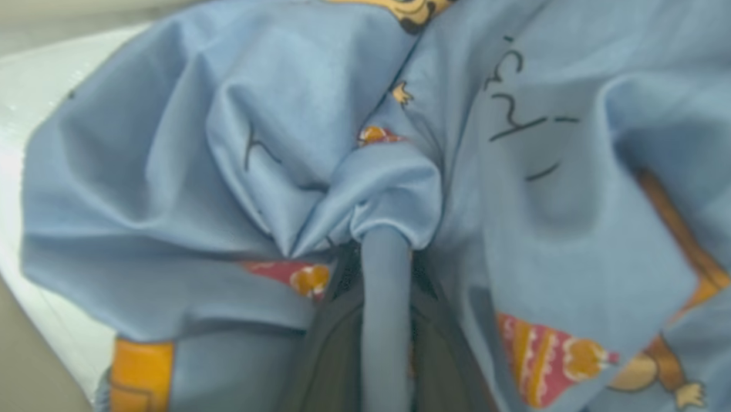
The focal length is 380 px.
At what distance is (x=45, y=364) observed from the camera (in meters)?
0.160

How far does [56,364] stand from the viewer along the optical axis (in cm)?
16.3

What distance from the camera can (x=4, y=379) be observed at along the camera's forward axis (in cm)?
14.7

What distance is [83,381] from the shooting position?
16.7 cm

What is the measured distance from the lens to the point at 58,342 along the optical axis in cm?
16.1

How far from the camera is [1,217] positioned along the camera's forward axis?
0.479ft

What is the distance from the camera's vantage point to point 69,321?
157mm
